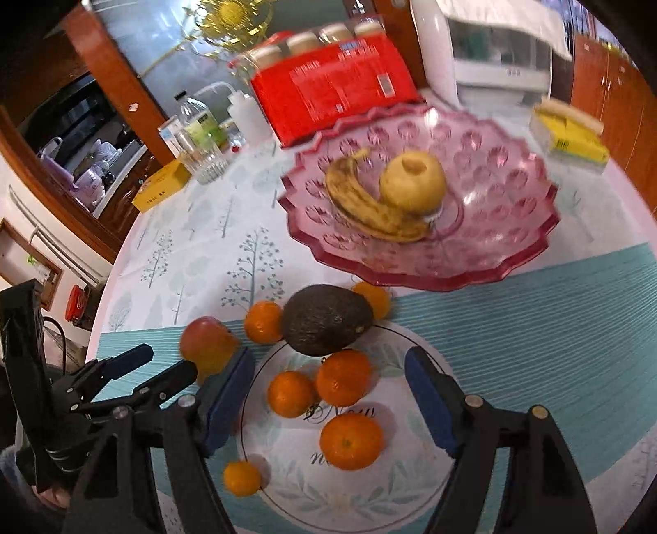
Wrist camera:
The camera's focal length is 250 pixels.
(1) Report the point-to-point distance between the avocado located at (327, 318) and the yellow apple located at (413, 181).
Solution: 148mm
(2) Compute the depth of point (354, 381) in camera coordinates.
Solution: 162mm
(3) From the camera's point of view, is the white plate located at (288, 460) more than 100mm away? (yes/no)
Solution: yes
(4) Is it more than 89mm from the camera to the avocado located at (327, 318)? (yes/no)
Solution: yes
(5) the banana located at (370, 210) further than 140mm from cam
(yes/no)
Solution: yes
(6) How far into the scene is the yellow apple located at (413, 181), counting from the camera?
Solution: 210mm
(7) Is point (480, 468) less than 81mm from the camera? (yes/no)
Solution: yes
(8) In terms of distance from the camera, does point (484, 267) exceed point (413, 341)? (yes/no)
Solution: no
